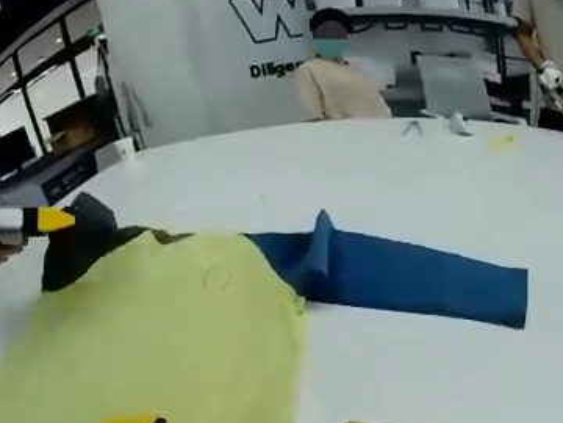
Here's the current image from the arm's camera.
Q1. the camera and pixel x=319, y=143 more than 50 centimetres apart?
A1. yes

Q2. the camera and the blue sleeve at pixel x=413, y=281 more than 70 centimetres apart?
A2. no

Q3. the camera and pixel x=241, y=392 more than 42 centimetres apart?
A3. no

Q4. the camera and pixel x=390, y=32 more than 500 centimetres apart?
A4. no

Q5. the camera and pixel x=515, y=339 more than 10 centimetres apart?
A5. yes

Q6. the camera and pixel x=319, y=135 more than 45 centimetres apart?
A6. yes

